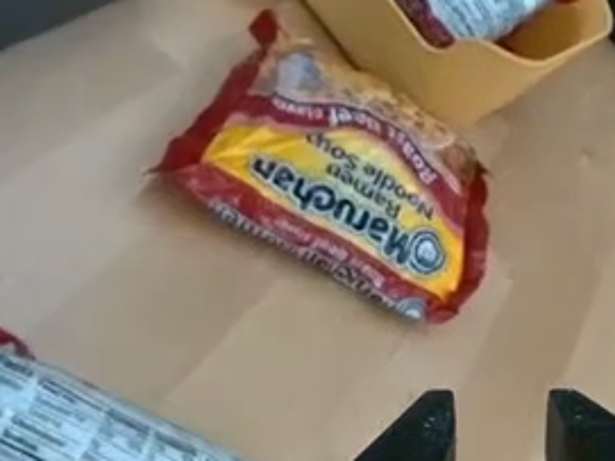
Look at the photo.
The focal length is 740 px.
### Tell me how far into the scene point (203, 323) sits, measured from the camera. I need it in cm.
28.7 cm

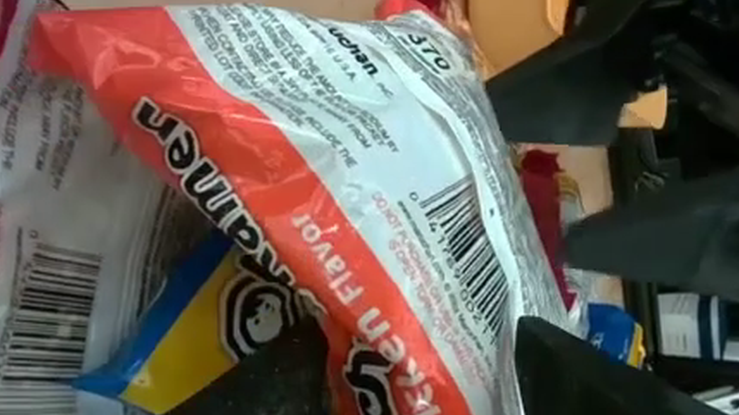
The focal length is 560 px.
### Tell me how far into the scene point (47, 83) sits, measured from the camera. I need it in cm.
10.1 cm

